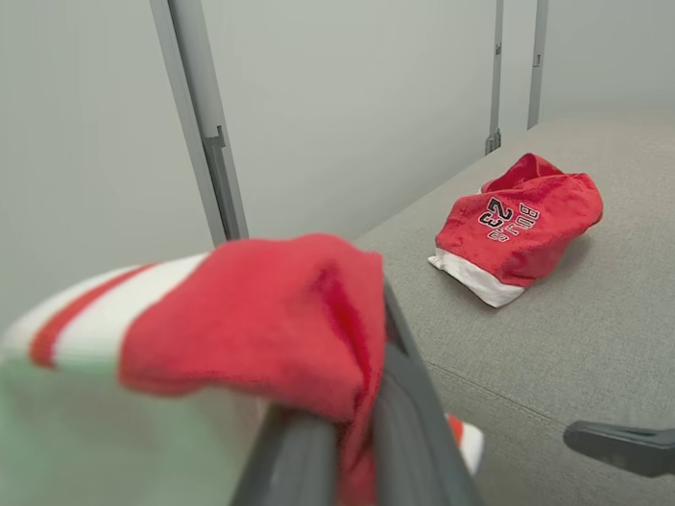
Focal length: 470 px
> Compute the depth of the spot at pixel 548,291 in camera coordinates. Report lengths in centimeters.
I'd say 48.1 centimeters.
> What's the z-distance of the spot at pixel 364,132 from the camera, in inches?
Depth: 40.0 inches.
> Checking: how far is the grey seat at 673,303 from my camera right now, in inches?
17.6 inches, roughly.
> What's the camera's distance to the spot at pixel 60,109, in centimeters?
It's roughly 56.4 centimeters from the lens.
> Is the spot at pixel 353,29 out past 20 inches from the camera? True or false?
true
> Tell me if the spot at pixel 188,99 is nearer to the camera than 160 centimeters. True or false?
true
